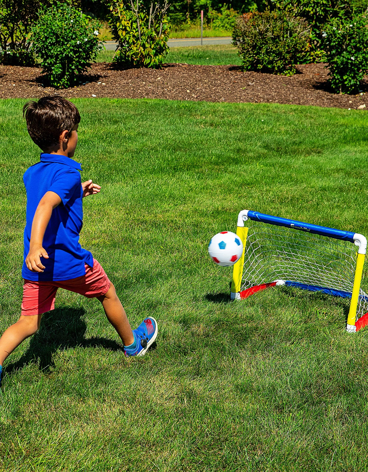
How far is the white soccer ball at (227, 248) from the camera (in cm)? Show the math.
Edges: (208, 249), (243, 249)
Actual span: about 28.8 cm
Span in pixels = 243 - 208 = 35 px
Focal length: about 470 px
Distance = focal length * actual span / span in pixels = 470 * 28.8 / 35 = 386.7 cm
